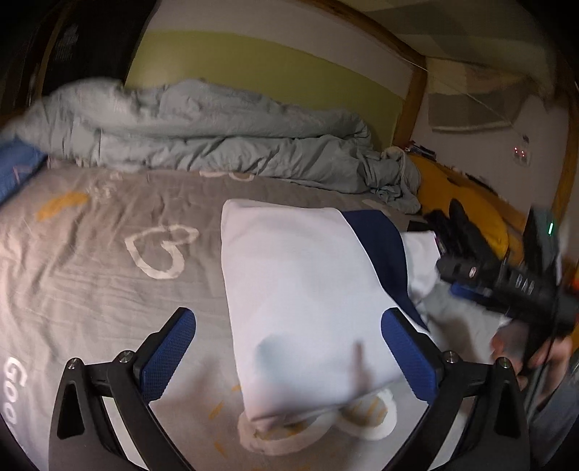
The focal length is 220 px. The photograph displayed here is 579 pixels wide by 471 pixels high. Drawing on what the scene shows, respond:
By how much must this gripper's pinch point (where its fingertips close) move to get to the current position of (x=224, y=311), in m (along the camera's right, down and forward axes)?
(-0.071, 0.038, 0.098)

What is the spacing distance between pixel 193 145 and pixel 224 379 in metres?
0.562

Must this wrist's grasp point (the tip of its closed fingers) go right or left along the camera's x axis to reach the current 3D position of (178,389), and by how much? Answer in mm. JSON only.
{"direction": "left", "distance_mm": 91}

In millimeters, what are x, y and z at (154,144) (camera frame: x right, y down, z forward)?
(-359, -267, 469)

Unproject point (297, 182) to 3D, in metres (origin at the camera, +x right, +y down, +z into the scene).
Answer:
(0.025, -0.188, 0.655)

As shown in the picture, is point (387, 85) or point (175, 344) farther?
point (387, 85)

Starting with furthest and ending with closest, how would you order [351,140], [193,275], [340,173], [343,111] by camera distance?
[351,140] → [343,111] → [340,173] → [193,275]

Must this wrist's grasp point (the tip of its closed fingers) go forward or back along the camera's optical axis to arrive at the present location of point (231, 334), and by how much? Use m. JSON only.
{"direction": "forward", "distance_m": 0.074}

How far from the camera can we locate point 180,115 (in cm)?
47.4

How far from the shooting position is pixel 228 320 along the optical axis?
21.8cm

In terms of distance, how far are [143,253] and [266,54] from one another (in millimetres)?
967

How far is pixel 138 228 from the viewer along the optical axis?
12.05 inches

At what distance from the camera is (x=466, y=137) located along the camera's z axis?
78.3 cm

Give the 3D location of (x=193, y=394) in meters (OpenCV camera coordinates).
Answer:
(-0.078, 0.122, 0.139)

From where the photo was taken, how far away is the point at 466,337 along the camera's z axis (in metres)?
0.256

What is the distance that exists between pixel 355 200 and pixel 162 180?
1.874 feet

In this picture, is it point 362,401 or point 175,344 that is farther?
point 362,401

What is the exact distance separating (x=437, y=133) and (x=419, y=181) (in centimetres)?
47.5

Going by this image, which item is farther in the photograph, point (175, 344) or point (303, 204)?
point (303, 204)

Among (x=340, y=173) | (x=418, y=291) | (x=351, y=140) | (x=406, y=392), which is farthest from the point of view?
(x=351, y=140)

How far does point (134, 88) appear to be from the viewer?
0.593m

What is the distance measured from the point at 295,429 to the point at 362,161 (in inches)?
32.93

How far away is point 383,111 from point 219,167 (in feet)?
3.424

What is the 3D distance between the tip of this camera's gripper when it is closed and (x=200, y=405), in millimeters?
117

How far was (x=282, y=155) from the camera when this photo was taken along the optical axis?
61.5 cm

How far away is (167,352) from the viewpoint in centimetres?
7.3

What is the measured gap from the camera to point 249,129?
0.568 m
